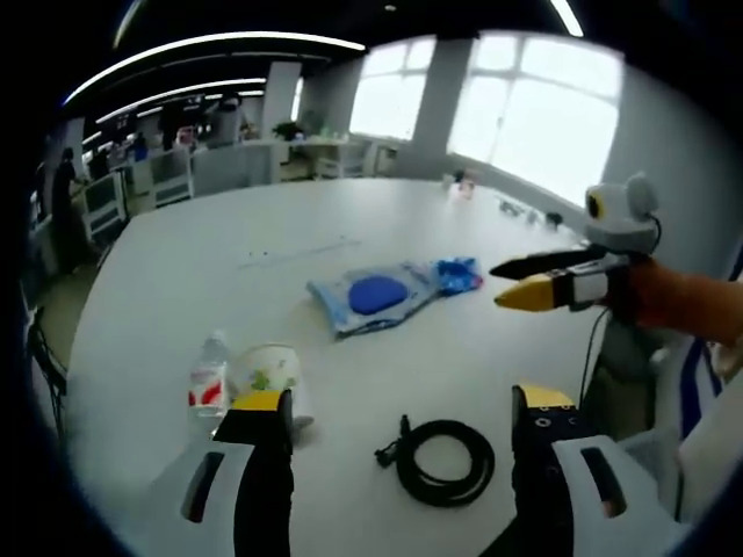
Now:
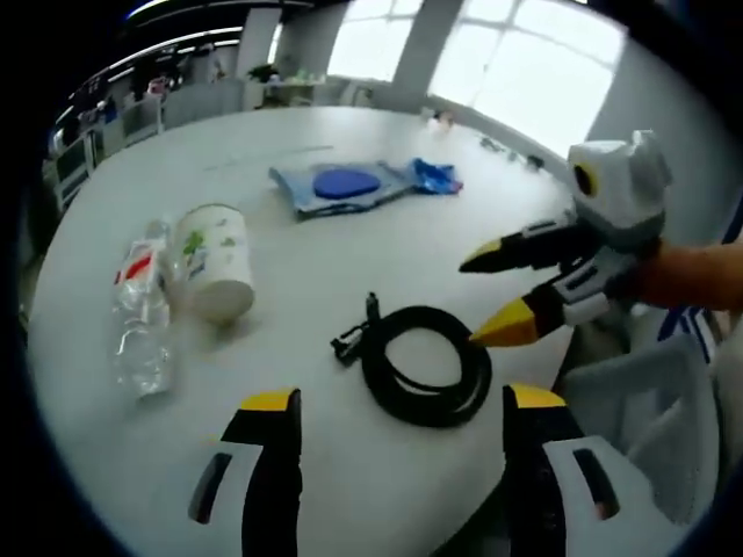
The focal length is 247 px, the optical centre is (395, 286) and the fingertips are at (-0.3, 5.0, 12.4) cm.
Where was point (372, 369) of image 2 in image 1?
[403, 472]
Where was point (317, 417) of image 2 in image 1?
[360, 509]
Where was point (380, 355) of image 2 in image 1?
[410, 462]
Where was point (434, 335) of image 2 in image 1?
[451, 440]
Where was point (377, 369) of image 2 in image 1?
[408, 471]
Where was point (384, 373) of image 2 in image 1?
[413, 474]
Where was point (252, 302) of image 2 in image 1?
[310, 424]
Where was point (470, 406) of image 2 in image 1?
[478, 488]
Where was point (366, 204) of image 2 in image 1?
[396, 319]
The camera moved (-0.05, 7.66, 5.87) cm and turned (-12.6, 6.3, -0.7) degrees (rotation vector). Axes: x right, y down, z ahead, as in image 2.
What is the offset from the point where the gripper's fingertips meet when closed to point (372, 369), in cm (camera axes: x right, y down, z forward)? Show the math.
In image 1: (403, 472)
Lens distortion: too large to triangulate
Estimated depth ≈ 16.9 cm
Right of the camera ≈ -1.6 cm
Down from the camera ≈ 5.9 cm
From the fingertips = (right, down, depth) - fingertips = (-1.6, 5.9, 16.9) - (-0.3, 5.0, 12.4) = (-1.3, 0.9, 4.5) cm
If I closed now, would that point be between the fingertips? no
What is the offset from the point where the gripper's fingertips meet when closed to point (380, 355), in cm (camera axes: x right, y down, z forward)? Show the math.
In image 1: (410, 462)
Lens distortion: too large to triangulate
Estimated depth ≈ 17.6 cm
Right of the camera ≈ -1.1 cm
Down from the camera ≈ 5.1 cm
From the fingertips = (right, down, depth) - fingertips = (-1.1, 5.1, 17.6) - (-0.3, 5.0, 12.4) = (-0.8, 0.1, 5.2) cm
If I closed now, would that point be between the fingertips? no
